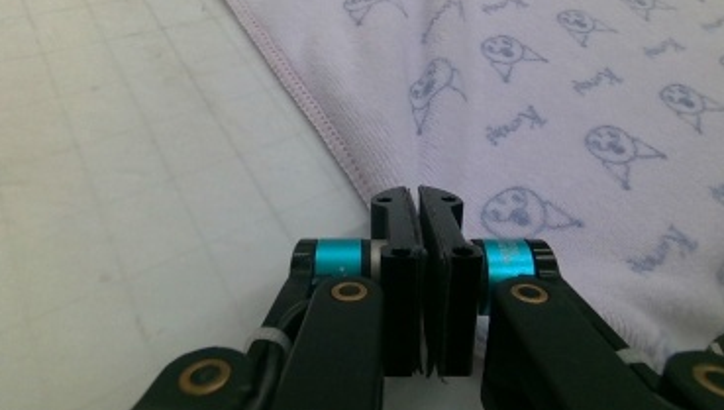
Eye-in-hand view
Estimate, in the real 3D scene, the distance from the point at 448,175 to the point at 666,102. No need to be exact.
roughly 12 cm
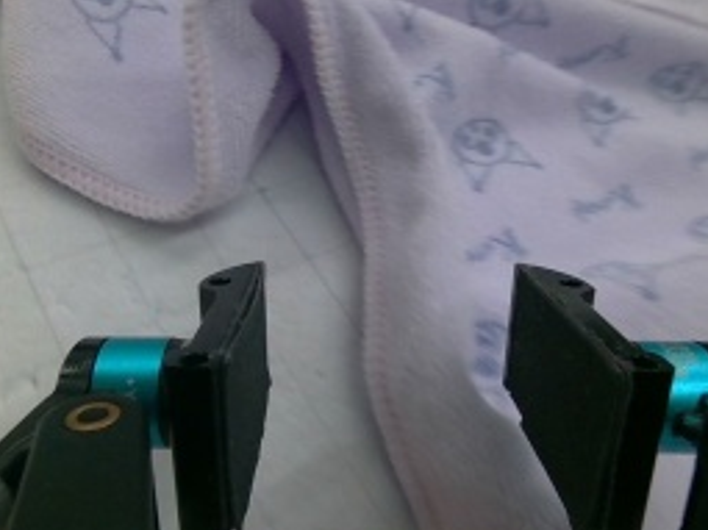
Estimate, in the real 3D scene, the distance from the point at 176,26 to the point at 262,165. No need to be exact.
roughly 5 cm
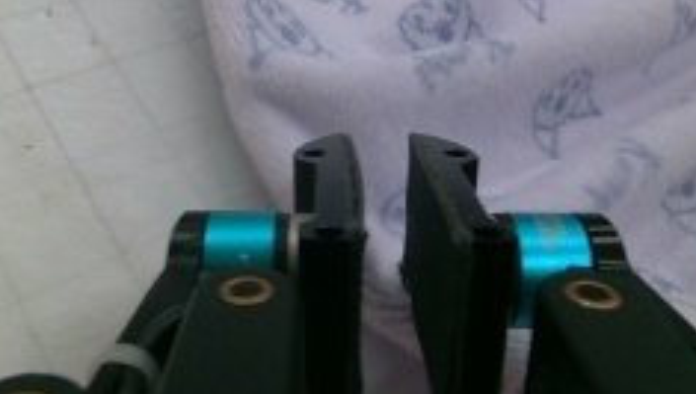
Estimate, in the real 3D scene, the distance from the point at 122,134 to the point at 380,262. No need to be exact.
roughly 7 cm
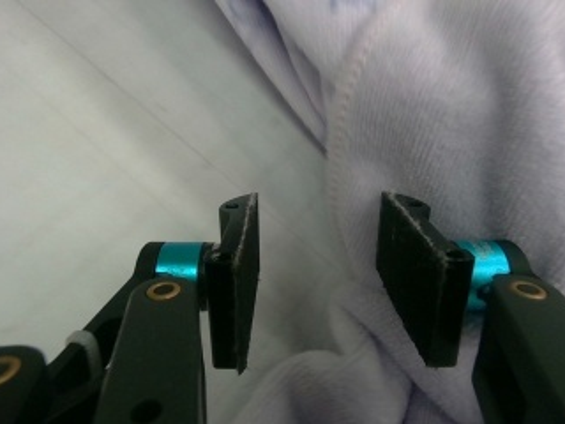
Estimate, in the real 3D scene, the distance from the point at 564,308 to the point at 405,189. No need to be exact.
roughly 5 cm
